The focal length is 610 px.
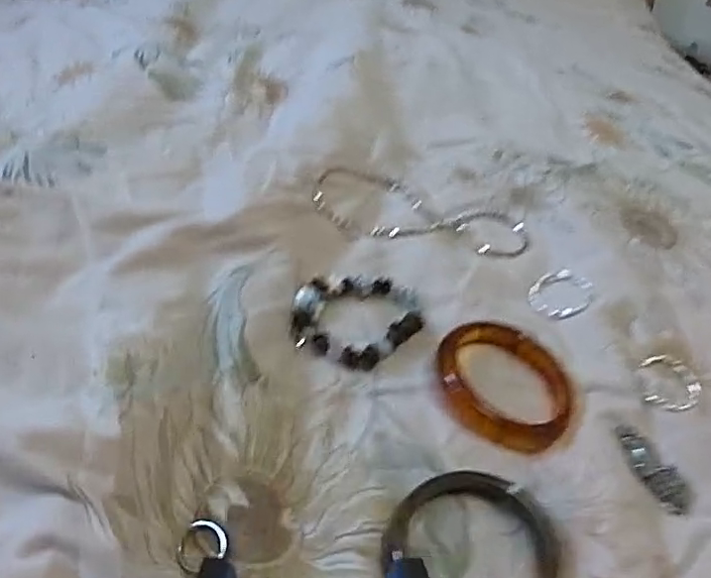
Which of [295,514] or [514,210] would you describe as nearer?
[295,514]

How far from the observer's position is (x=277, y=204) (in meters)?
0.35

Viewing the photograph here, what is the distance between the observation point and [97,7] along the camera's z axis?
2.526 ft

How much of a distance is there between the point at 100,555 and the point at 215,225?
19.1 cm

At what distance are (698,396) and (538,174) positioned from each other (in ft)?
0.72

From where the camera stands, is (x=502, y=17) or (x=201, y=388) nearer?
(x=201, y=388)

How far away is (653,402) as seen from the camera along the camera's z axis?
30.8cm

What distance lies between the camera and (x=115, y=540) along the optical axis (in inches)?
7.02

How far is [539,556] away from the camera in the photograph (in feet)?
0.75

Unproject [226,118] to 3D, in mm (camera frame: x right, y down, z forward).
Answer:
(-101, -142, 476)

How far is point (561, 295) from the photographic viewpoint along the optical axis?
0.36m

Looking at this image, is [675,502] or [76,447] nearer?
[76,447]

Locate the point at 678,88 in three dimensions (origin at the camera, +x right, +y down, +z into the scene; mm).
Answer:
(563, -378, 929)

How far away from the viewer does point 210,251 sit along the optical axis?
1.037 feet

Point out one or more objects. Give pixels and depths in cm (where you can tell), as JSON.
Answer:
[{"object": "amber bangle", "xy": [505, 389]}, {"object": "watch", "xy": [652, 470], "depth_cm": 27.3}, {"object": "dark bangle", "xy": [476, 556]}, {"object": "small silver ring", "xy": [206, 539]}, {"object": "black bead bracelet", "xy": [358, 323]}]

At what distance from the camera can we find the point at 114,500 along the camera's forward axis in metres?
0.19

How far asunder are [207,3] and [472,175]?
0.56 m

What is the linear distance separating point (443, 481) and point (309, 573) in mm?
70
